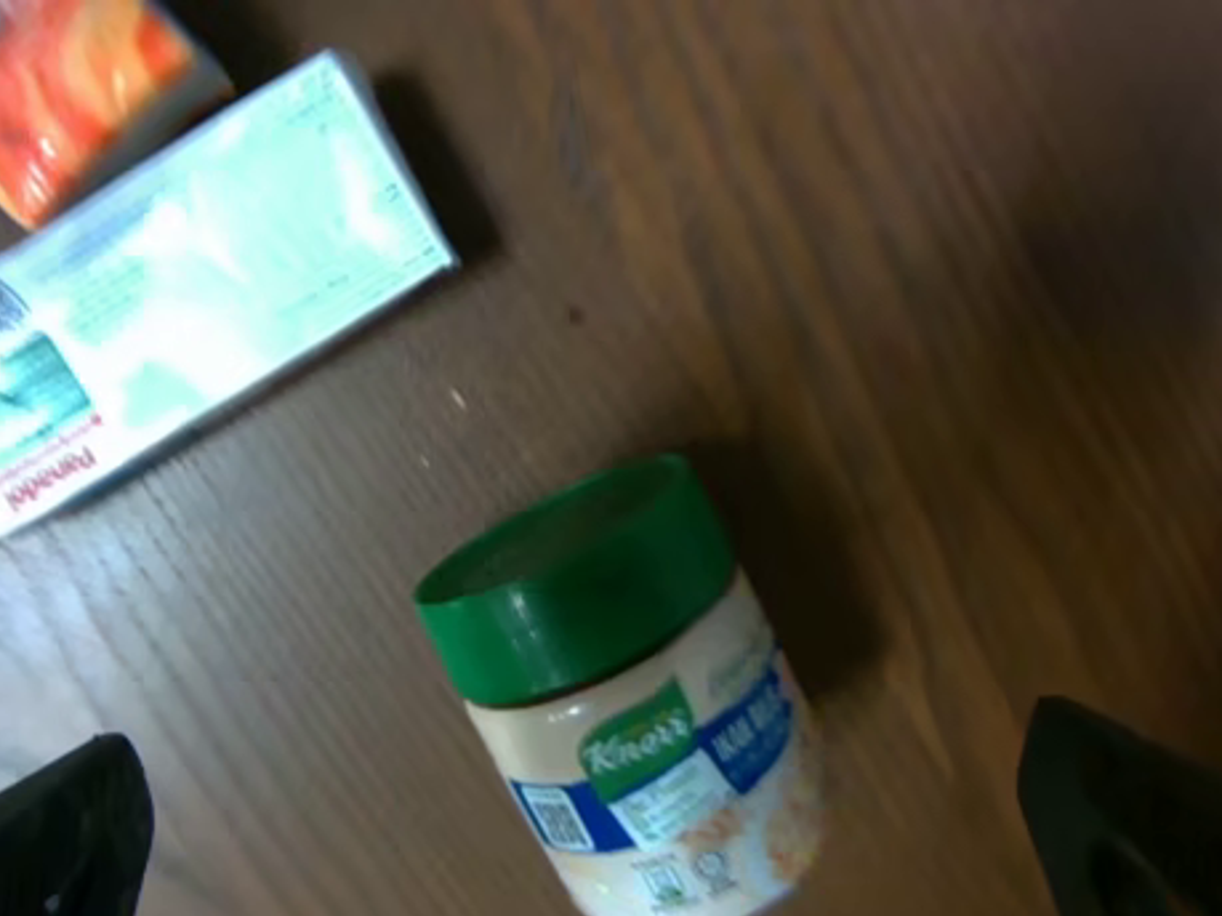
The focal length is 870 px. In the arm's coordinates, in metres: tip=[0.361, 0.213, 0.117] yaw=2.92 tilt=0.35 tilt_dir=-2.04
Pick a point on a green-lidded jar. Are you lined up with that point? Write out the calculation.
Green-lidded jar: pixel (624, 704)
Going straight down, the gripper lands at: (531, 643)
Gap right in the picture ≈ 0.017 m
Gap up in the picture ≈ -0.012 m
Picture right, in the arm's axes = (cos(yaw), sin(yaw)) = (cos(2.92), sin(2.92)) = (-0.976, 0.220)
Picture up, in the arm's axes = (-sin(yaw), cos(yaw)) = (-0.220, -0.976)
Move = gap right · picture right + gap up · picture up = 0.017 · (-0.976, 0.220) + (-0.012) · (-0.220, -0.976) = (-0.014, 0.015) m
Target = tip + move = (0.361, 0.213) + (-0.014, 0.015) = (0.347, 0.228) m
Distance to move = √((-0.014)² + 0.015²) = 0.021 m
Lined up (within 0.02 m)? 0.021 ≥ 0.02, so no
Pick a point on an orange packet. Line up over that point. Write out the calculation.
Orange packet: pixel (41, 83)
Going straight down, the gripper lands at: (531, 643)
Gap right in the picture ≈ -0.097 m
Gap up in the picture ≈ 0.105 m
Picture right, in the arm's axes = (cos(yaw), sin(yaw)) = (cos(2.92), sin(2.92)) = (-0.976, 0.220)
Picture up, in the arm's axes = (-sin(yaw), cos(yaw)) = (-0.220, -0.976)
Move = gap right · picture right + gap up · picture up = -0.097 · (-0.976, 0.220) + 0.105 · (-0.220, -0.976) = (0.072, -0.124) m
Target = tip + move = (0.361, 0.213) + (0.072, -0.124) = (0.433, 0.089) m
Distance to move = √(0.072² + (-0.124)²) = 0.143 m
Lined up before the move (within 0.02 m)? 0.143 ≥ 0.02, so no
